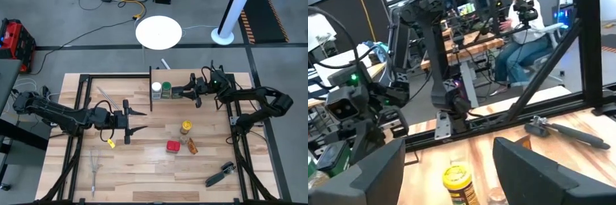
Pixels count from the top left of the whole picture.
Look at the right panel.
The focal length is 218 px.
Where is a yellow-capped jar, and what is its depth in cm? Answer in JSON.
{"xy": [459, 193], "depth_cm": 35.3}
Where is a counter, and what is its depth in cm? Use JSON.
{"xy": [592, 166], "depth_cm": 41.8}
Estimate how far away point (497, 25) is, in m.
2.155
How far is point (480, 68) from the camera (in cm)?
346.5
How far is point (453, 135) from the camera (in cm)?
66.4
